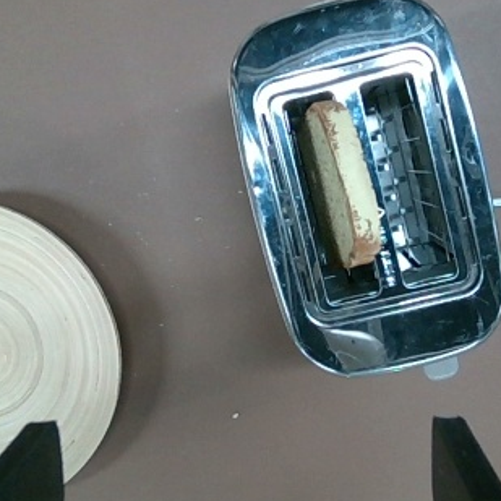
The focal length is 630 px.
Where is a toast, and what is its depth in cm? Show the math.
Pixel: (342, 205)
Opposite edges: (316, 101), (364, 264)
Apparent span = √((364 − 316)² + (264 − 101)²) = 170 px
Actual span ≈ 10.7 cm
Distance from the camera = focal length × actual span / apparent span = 630 × 10.7 / 170 = 39.7 cm
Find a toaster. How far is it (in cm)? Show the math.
Pixel: (396, 339)
Opposite edges: (327, 4), (408, 366)
Apparent span = √((408 − 327)² + (366 − 4)²) = 371 px
Actual span ≈ 24.6 cm
Distance from the camera = focal length × actual span / apparent span = 630 × 24.6 / 371 = 41.8 cm
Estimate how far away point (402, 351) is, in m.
0.42
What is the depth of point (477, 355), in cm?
59.8
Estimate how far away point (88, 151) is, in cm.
60.5
